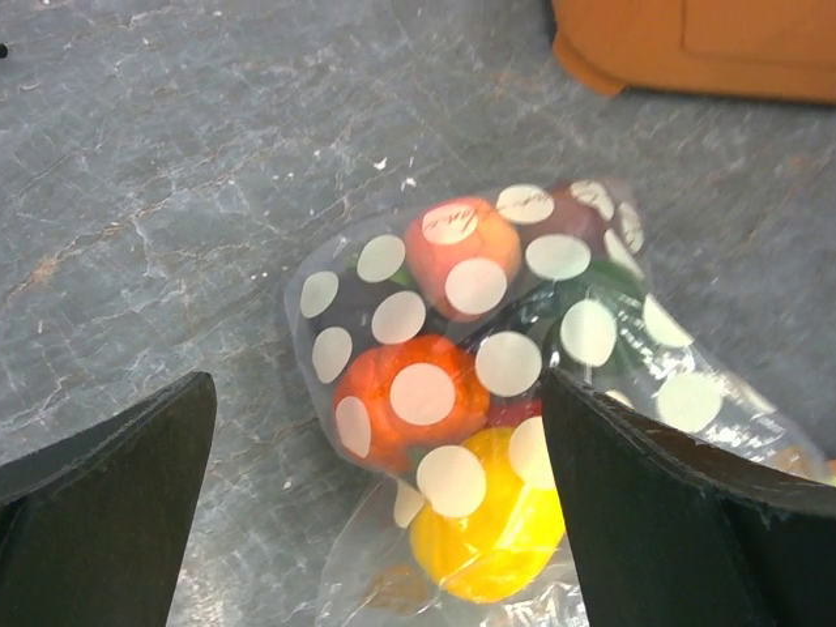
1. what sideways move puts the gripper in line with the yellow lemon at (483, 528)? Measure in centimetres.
right by 4.2
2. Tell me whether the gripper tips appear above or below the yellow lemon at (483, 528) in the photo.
above
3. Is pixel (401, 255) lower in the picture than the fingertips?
no
